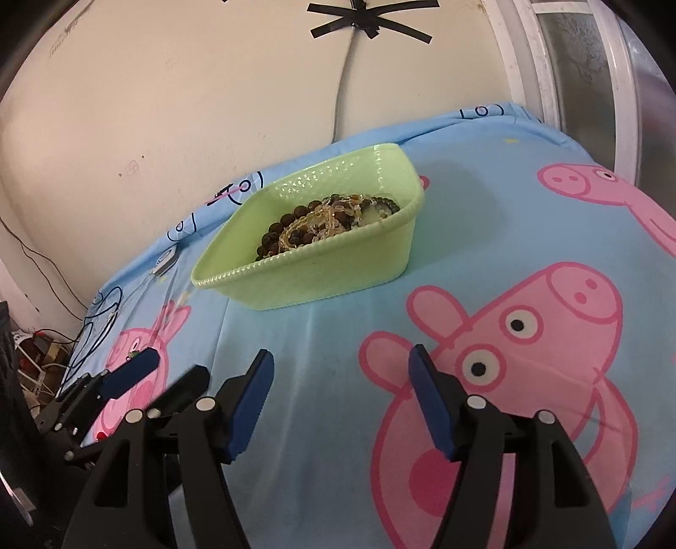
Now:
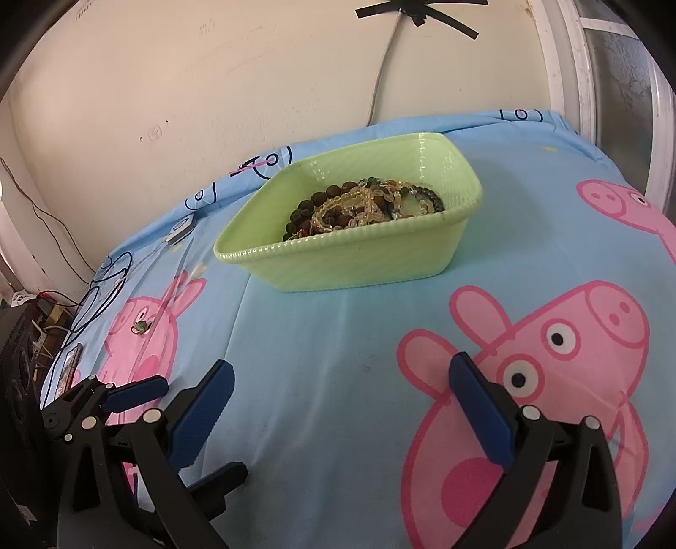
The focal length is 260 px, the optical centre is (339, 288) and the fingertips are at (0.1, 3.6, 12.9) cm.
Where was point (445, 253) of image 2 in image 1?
[398, 257]
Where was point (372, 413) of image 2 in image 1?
[339, 412]
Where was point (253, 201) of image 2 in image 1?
[226, 228]
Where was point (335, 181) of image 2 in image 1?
[301, 201]
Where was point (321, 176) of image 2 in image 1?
[288, 198]
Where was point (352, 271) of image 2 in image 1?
[315, 284]
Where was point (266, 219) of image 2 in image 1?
[239, 244]
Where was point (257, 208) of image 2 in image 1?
[231, 234]
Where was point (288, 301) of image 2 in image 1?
[263, 319]
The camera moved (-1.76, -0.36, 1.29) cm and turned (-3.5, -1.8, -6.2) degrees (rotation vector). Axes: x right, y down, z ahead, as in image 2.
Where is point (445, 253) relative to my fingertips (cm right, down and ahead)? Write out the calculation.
In image 1: (398, 257)
Lens distortion: too large to triangulate
Estimated depth ≈ 13.2 cm
Right of the camera ≈ 5.7 cm
Down from the camera ≈ -1.9 cm
Offset = (right, down, depth) − fingertips = (5.7, -1.9, 13.2) − (0.1, 3.6, 12.9) = (5.6, -5.5, 0.3) cm
If I closed now, would that point be between the fingertips? no
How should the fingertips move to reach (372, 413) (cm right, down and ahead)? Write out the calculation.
In image 1: (339, 412)
Lens distortion: too large to triangulate
Estimated depth ≈ 11.0 cm
Right of the camera ≈ 1.5 cm
Down from the camera ≈ 5.8 cm
Offset = (right, down, depth) − fingertips = (1.5, 5.8, 11.0) − (0.1, 3.6, 12.9) = (1.4, 2.2, -1.9) cm
If I closed now, would that point be between the fingertips? maybe
